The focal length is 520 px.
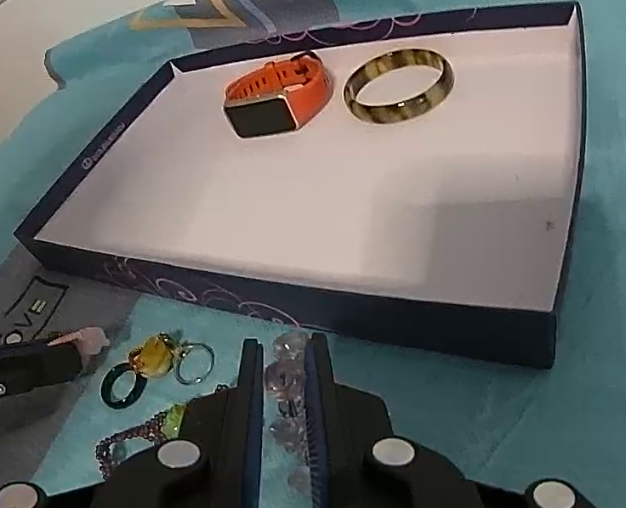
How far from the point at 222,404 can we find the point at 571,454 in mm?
103

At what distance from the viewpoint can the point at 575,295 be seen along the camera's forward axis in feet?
0.54

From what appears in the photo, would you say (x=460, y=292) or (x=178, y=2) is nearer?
(x=460, y=292)

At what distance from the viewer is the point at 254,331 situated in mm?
209

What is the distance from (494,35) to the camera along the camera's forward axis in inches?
10.08

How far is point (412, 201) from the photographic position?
0.22 m

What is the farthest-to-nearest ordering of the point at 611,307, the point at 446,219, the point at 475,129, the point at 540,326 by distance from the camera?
the point at 475,129
the point at 446,219
the point at 611,307
the point at 540,326

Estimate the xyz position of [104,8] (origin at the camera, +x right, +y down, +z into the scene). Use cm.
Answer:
(-24.1, -28.5, 52.4)

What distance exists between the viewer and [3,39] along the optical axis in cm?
65.2

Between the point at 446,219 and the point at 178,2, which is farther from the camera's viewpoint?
the point at 178,2

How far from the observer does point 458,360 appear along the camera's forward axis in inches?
6.53

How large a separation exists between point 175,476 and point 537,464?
108 millimetres

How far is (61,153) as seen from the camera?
0.43 metres

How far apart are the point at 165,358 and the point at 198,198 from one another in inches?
4.16

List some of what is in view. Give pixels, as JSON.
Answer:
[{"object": "clear bead bracelet", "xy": [287, 403]}]

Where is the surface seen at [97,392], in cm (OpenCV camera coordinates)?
(-9.8, 6.5, 21.9)

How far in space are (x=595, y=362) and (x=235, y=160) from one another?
0.22 metres

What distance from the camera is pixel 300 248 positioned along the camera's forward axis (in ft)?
0.75
